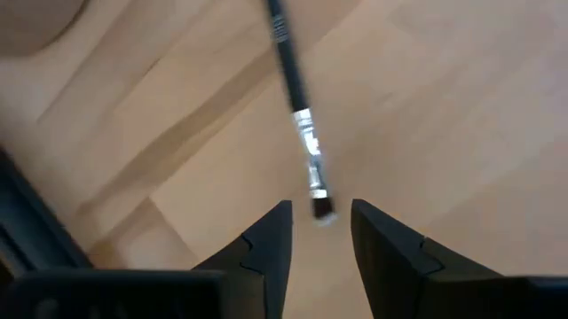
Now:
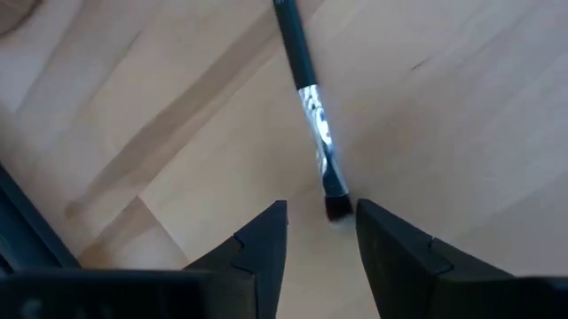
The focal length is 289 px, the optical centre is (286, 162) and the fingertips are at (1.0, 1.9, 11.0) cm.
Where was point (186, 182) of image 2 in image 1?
[193, 186]
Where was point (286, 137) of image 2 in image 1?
[280, 150]
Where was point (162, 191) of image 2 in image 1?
[172, 193]
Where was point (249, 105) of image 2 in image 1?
[250, 123]
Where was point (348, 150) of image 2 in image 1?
[331, 161]
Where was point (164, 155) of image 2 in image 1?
[174, 162]
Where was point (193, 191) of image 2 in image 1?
[200, 194]
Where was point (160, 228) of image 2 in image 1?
[167, 225]
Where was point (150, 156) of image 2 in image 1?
[161, 163]
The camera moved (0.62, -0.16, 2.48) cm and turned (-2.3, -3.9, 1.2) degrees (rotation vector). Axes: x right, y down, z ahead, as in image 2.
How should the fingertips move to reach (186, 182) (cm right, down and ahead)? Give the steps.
Same point in image 1: (193, 186)
Lens distortion: small
With the camera's turn undone = (193, 186) rotated by (2.3, 3.9, -1.2) degrees = (215, 176)
Parallax in x = 215 - 186 = 29 px
Pixels from centre = 215 - 286 = -71 px
Depth = (focal length * move right - pixels from centre * move ahead) / parallax = (289 * 0.62 - (-71) * 2.48) / 29 = (179.18 - (-176.08)) / 29 = 355.26 / 29 = 12.3 cm
Right of the camera = (x - centre x) * depth / focal length = (186 - 286) * 12.3 / 289 = -4.3 cm
Down from the camera = (y - centre y) * depth / focal length = (182 - 162) * 12.3 / 289 = 0.9 cm
Offset = (right, down, depth) - fingertips = (-4.3, 0.9, 12.3) - (1.0, 1.9, 11.0) = (-5.3, -1.0, 1.3) cm
Between the fingers? no
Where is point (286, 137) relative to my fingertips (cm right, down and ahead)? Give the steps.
Same point in image 1: (280, 150)
Lens distortion: small
With the camera's turn undone = (280, 150) rotated by (2.3, 3.9, -1.2) degrees = (299, 138)
Parallax in x = 299 - 286 = 13 px
Pixels from centre = 299 - 286 = 13 px
Depth = (focal length * move right - pixels from centre * move ahead) / parallax = (289 * 0.62 - 13 * 2.48) / 13 = (179.18 - 32.24) / 13 = 146.94 / 13 = 11.3 cm
Right of the camera = (x - centre x) * depth / focal length = (286 - 286) * 11.3 / 289 = 0.0 cm
Down from the camera = (y - centre y) * depth / focal length = (137 - 162) * 11.3 / 289 = -1.0 cm
Offset = (right, down, depth) - fingertips = (0.0, -1.0, 11.3) - (1.0, 1.9, 11.0) = (-1.0, -2.9, 0.3) cm
Between the fingers? no
